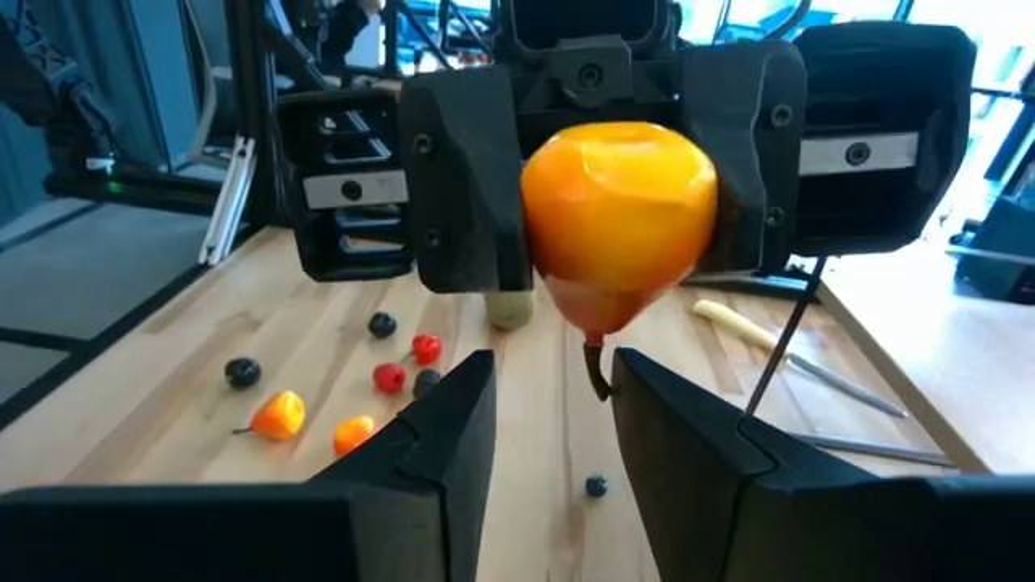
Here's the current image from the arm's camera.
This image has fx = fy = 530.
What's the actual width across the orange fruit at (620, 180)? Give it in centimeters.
2.9 cm or so.
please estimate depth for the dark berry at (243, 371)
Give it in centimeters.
About 39.6 cm from the camera.
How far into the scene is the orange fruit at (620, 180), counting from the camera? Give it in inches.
The depth is 2.8 in.
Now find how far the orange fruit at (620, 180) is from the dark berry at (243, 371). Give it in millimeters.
Around 398 mm, point to point.
